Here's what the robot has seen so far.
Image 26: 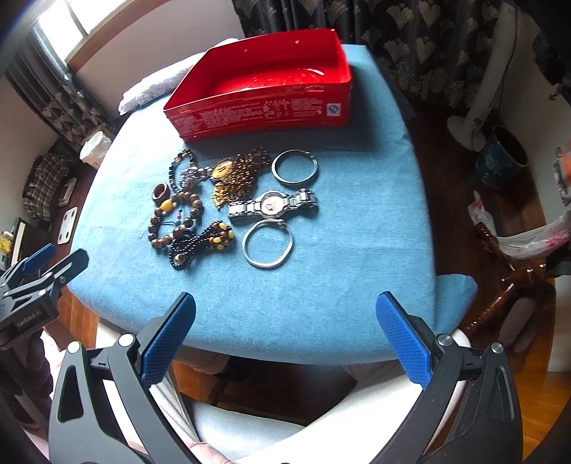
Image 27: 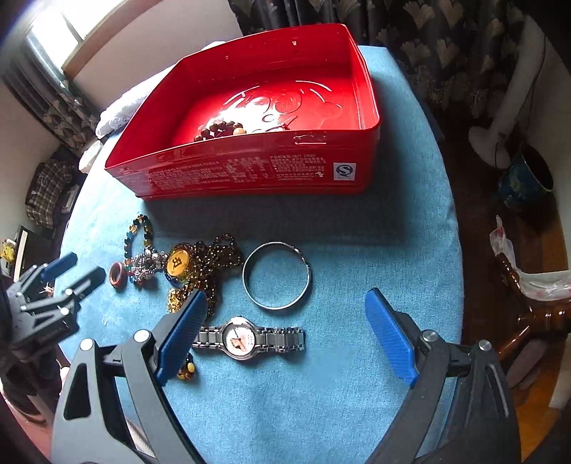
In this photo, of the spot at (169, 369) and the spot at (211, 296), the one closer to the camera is the spot at (169, 369).
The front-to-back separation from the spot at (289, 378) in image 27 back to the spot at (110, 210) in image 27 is 10.5cm.
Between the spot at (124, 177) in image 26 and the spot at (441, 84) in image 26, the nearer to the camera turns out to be the spot at (124, 177) in image 26.
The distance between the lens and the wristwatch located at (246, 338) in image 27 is 13.6cm.
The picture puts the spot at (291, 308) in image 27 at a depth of 14.5cm.
